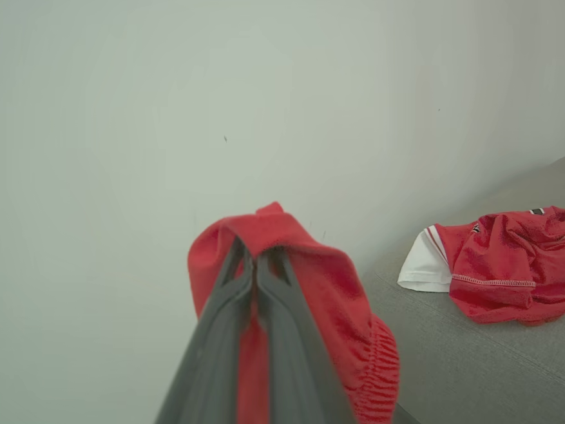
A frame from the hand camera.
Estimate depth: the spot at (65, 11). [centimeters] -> The camera is 35.6cm from the spot at (65, 11).
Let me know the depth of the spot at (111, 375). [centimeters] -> Roughly 48.8cm from the viewpoint.
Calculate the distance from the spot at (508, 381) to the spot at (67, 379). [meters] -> ~0.634m
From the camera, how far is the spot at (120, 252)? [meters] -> That's 0.458m.
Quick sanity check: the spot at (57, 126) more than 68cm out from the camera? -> No
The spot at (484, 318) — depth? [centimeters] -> 42.2cm or so.
